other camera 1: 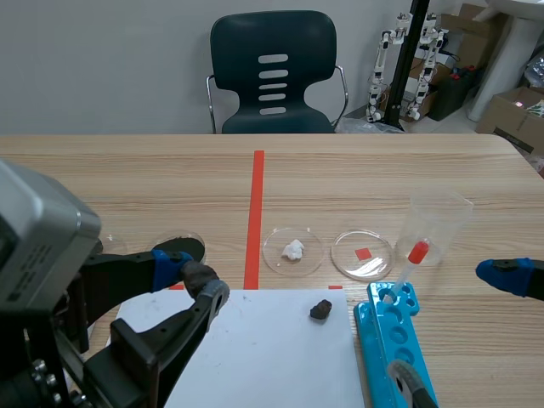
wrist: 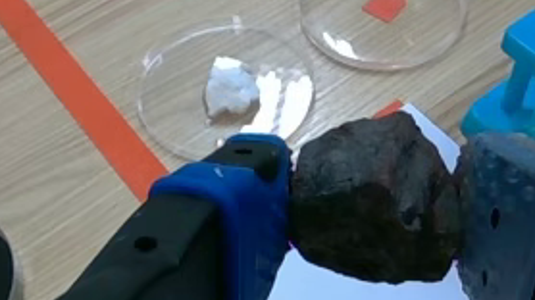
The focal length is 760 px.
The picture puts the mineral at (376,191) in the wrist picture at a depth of 5.1 inches.
